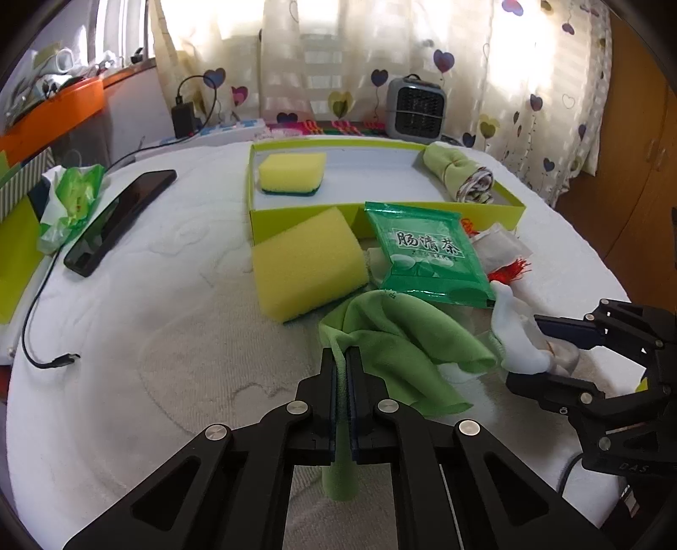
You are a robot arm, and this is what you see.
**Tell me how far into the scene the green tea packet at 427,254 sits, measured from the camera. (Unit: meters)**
Maybe 0.134 m.

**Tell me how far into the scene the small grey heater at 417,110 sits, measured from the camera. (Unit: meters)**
Maybe 0.388 m.

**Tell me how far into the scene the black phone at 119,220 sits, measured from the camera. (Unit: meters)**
Maybe 0.187 m.

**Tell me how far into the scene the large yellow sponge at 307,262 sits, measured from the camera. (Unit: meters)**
Maybe 0.135 m.

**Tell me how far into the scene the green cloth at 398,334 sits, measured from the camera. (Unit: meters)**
Maybe 0.112 m.

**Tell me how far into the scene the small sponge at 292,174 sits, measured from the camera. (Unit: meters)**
Maybe 0.215 m.

